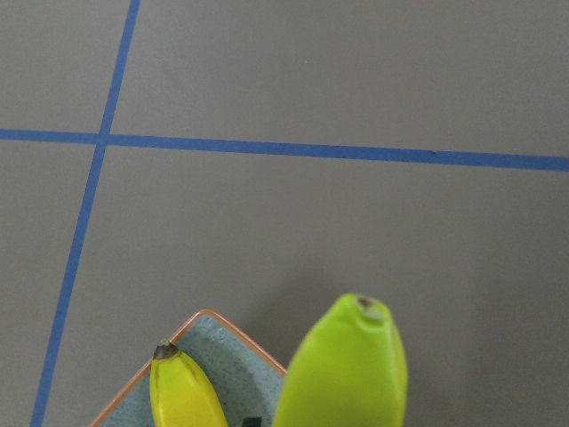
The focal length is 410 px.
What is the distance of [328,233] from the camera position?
11.88 inches

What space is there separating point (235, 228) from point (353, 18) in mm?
196

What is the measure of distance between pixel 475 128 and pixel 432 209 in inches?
2.66

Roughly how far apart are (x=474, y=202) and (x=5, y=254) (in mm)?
379

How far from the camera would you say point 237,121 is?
0.34 m

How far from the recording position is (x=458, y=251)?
0.28 meters

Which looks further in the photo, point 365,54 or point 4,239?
point 4,239

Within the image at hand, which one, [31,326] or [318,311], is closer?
[318,311]

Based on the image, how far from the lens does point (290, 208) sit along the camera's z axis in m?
0.31

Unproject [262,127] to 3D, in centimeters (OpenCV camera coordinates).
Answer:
(-1.7, -7.0, 33.0)

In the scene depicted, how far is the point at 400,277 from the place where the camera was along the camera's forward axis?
285mm

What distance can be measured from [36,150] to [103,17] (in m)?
0.14

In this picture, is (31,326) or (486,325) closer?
(486,325)

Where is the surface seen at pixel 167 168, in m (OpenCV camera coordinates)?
(-0.096, -0.038, 0.339)

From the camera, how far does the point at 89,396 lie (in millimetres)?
311

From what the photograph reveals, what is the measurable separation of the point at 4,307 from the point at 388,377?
32.5cm

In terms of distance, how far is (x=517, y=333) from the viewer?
264mm

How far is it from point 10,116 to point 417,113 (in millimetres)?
364

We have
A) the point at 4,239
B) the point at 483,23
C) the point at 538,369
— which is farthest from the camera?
the point at 4,239

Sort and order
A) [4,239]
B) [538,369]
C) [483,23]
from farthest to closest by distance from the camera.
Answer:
[4,239] → [483,23] → [538,369]

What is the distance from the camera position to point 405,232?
291 mm

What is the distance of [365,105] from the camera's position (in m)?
0.32

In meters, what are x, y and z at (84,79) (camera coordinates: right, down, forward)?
(-0.183, -0.124, 0.376)
